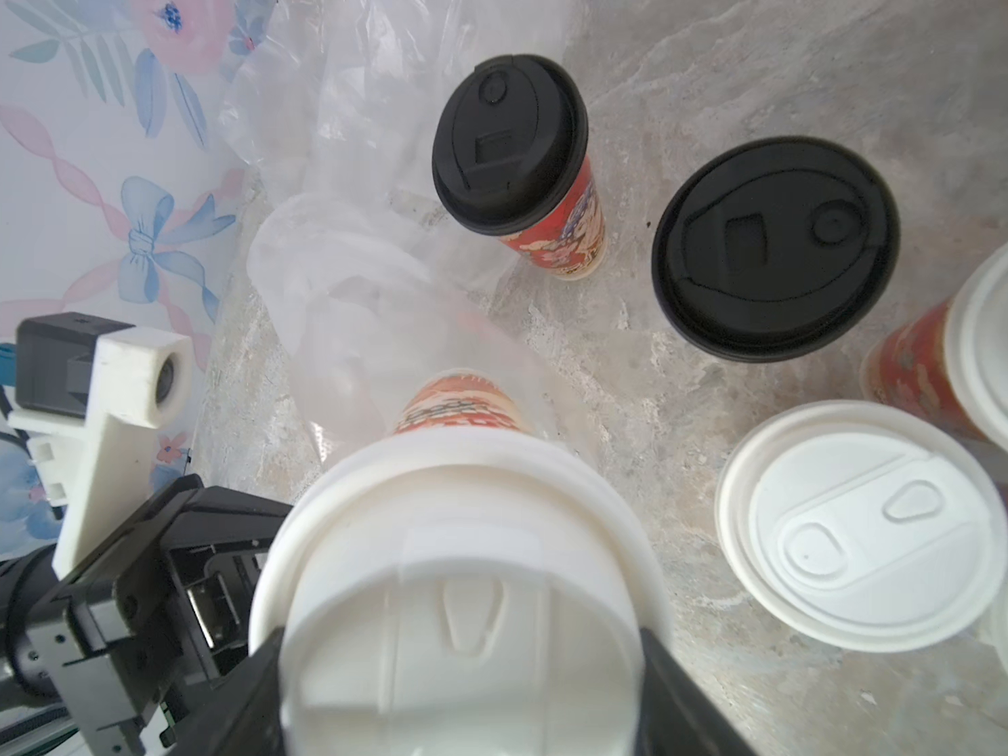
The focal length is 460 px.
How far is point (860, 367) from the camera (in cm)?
31.2
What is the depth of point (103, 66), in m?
0.504
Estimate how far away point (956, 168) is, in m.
0.297
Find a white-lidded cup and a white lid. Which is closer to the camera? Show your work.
White-lidded cup: at (462, 591), depth ≈ 7.7 cm
White lid: at (864, 535), depth ≈ 16.8 cm
Comparison: 7.7 < 16.8
Closer to the camera: white-lidded cup
